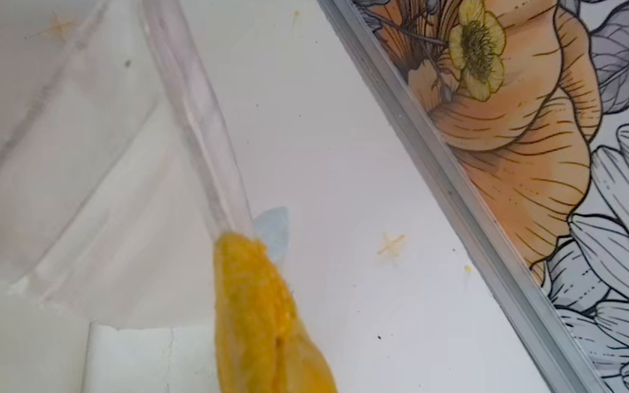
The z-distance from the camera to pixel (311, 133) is 41.5 cm.
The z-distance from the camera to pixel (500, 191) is 43.3 cm.
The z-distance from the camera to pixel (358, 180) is 39.6 cm.
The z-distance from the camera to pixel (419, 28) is 47.4 cm.
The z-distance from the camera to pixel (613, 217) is 34.7 cm.
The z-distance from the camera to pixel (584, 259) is 37.4 cm.
